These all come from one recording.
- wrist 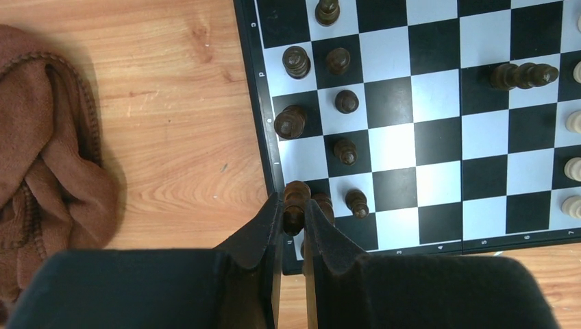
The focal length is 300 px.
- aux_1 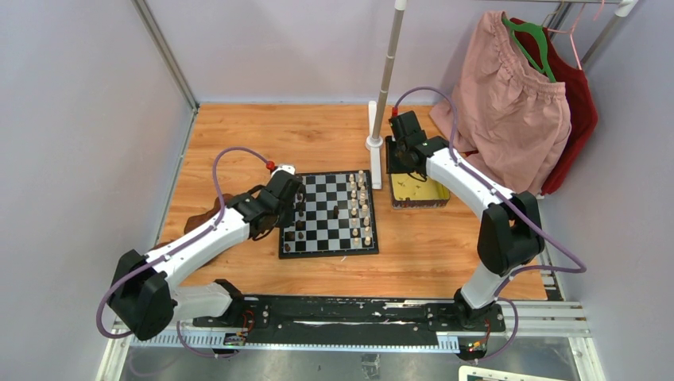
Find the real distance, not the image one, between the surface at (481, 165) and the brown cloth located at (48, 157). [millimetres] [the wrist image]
approx. 311 millimetres

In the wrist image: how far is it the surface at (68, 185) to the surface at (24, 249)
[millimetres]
approx. 52 millimetres

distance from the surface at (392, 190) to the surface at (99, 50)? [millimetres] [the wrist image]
approx. 240 millimetres

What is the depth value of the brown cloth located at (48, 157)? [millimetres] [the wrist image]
approx. 210 millimetres

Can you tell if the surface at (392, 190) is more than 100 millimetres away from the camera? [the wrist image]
yes

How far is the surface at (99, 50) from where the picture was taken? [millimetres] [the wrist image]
approx. 217 millimetres

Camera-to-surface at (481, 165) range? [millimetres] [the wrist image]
approx. 210 millimetres

